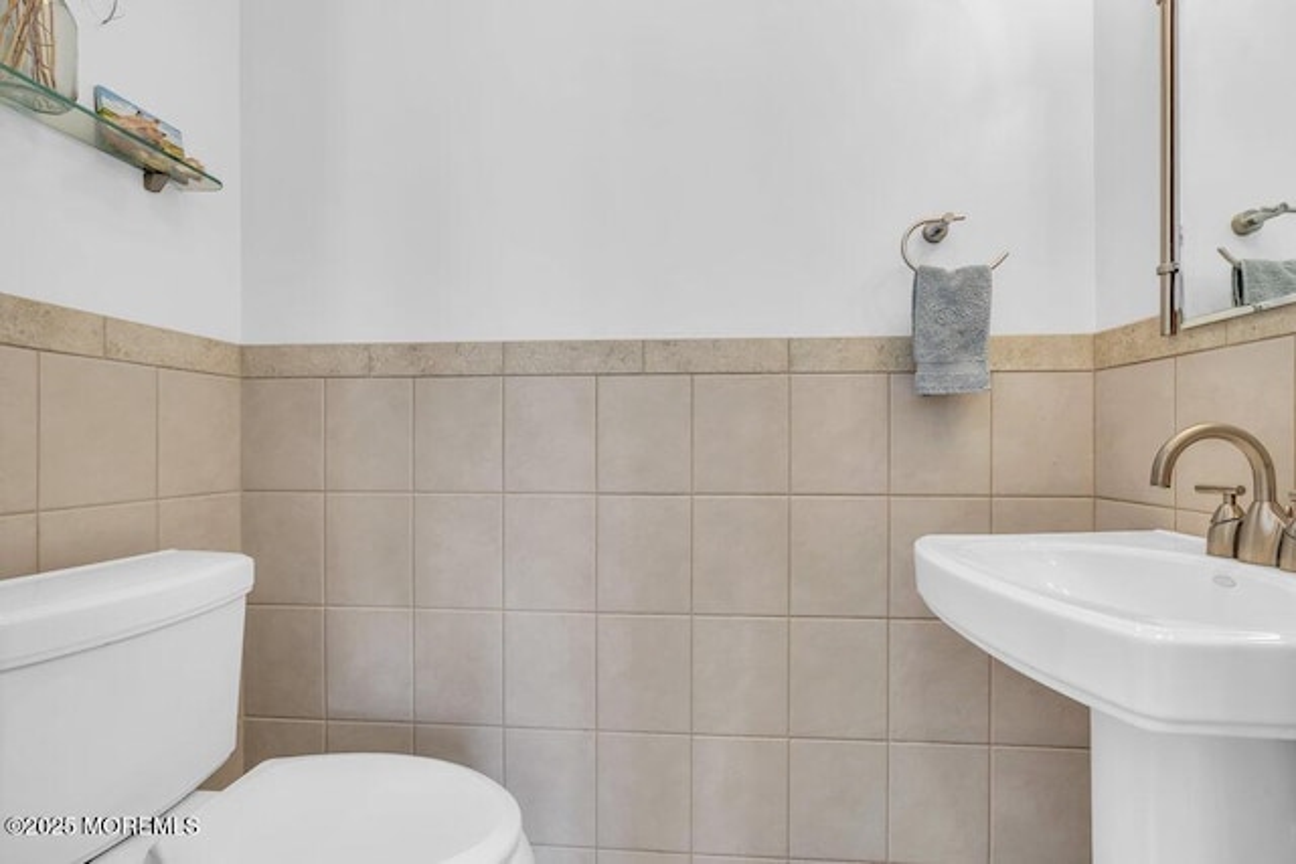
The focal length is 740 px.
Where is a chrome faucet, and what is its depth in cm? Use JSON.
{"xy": [1262, 478], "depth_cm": 85.3}
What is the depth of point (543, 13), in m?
1.258
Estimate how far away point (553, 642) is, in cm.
125.2
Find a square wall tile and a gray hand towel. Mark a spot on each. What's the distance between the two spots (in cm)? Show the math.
Square wall tile: pixel (98, 432), depth ≈ 103.4 cm
Gray hand towel: pixel (952, 330), depth ≈ 115.1 cm
Offset across the image ≈ 124.4 cm
Depth offset = 115.1 − 103.4 = 11.7 cm
Straight-line distance = √(offset across the image² + depth offset²) = √(124.4² + 11.7²) = 124.9 cm
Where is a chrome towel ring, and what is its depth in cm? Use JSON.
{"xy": [936, 235], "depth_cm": 120.9}
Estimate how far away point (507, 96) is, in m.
1.265
